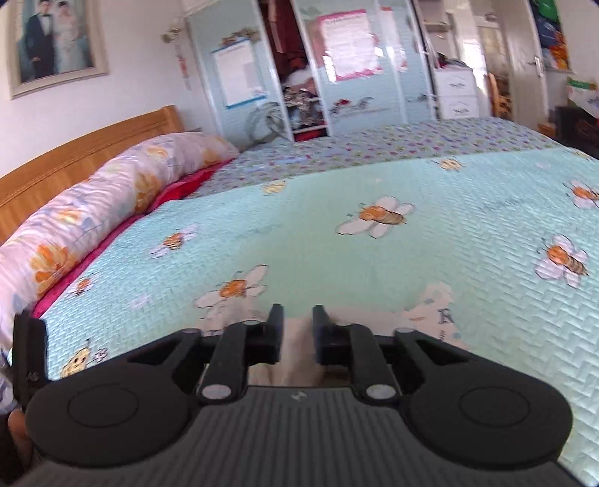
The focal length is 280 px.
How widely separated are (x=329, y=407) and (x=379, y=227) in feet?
1.654

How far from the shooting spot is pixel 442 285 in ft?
1.150

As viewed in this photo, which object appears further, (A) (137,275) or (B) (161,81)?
(B) (161,81)

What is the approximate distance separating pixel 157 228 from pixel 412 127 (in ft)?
4.138

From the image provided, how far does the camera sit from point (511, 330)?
0.246 m

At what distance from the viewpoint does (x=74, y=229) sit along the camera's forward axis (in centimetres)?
68.1

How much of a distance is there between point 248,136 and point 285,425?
270.8 centimetres

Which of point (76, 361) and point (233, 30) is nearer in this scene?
point (76, 361)

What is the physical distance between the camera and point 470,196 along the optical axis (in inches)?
21.35

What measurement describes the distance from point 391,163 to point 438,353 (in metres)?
0.872

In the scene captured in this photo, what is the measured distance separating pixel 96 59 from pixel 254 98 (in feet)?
4.823

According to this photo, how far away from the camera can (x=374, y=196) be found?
66.2cm

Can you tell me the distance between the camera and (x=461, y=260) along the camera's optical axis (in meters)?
0.379

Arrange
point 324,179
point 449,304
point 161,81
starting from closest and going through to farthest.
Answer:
1. point 449,304
2. point 324,179
3. point 161,81

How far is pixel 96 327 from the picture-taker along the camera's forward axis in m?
0.463

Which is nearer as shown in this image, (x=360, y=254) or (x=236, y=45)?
(x=360, y=254)

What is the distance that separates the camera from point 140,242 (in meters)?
0.808

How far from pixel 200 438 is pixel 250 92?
2658 millimetres

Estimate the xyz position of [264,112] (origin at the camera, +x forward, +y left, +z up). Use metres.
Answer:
(2.337, 0.332, 1.203)

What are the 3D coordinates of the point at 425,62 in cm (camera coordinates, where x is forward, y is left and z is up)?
(180.8, -103.9, 151.8)

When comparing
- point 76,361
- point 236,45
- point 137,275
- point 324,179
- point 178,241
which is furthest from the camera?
point 236,45

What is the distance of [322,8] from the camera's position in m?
1.702

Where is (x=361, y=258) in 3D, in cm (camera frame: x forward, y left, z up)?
(46.1, -10.0, -2.3)
